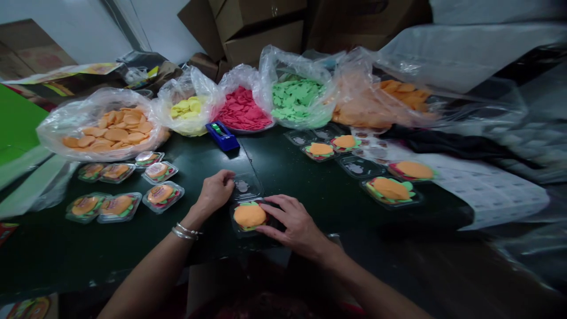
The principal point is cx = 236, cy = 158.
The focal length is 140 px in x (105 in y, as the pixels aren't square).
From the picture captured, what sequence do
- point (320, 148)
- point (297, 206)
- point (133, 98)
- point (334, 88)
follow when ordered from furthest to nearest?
point (133, 98), point (334, 88), point (320, 148), point (297, 206)

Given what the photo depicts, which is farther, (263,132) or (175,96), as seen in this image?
(175,96)

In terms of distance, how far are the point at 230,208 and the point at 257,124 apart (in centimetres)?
38.4

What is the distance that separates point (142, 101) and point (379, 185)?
79.4cm

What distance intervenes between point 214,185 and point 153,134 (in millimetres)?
372

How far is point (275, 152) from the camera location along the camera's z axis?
1.459ft

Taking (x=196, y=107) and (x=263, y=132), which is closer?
(x=263, y=132)

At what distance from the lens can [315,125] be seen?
478 millimetres

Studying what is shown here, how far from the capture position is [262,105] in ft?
1.692

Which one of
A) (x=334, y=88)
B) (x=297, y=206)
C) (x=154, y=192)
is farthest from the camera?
(x=334, y=88)

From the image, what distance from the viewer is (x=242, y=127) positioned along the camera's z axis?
52.2 centimetres

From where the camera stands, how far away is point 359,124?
1.604 ft

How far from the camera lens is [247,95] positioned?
0.640 meters

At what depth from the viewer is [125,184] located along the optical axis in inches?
20.65

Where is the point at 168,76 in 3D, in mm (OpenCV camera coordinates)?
(-438, -707, 894)

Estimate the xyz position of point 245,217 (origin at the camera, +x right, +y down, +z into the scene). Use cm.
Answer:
(1.7, 15.0, 26.9)

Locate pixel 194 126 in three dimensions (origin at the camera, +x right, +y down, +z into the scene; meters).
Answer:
(-0.151, -0.157, 0.503)

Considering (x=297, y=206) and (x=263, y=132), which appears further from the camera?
(x=263, y=132)

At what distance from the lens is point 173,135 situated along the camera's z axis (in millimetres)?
591

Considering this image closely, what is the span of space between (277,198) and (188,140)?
1.560 feet

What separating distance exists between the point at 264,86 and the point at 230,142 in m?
0.306

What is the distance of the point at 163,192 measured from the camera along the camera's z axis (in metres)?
0.333

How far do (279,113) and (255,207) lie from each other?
1.392 ft
